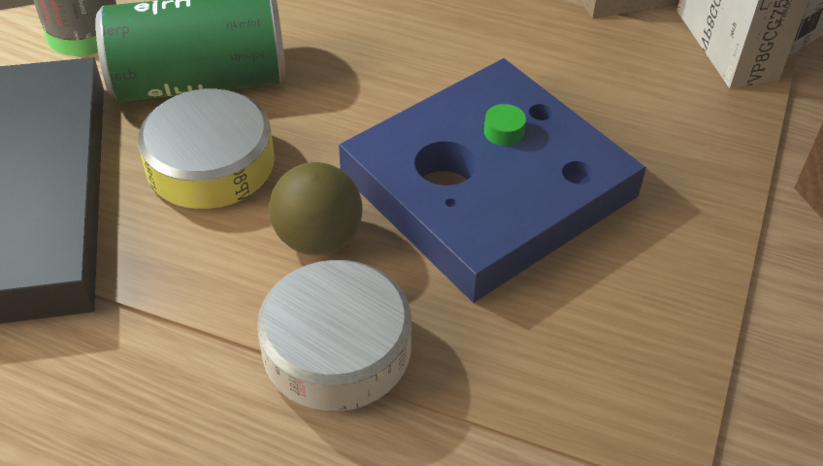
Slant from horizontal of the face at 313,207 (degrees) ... 40
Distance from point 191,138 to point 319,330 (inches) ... 6.9
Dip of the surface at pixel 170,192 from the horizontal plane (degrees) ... 90
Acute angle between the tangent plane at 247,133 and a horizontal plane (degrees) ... 0
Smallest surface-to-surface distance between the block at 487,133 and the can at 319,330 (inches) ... 1.7
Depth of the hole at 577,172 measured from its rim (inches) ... 0.4
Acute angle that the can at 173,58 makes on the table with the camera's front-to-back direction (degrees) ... 79
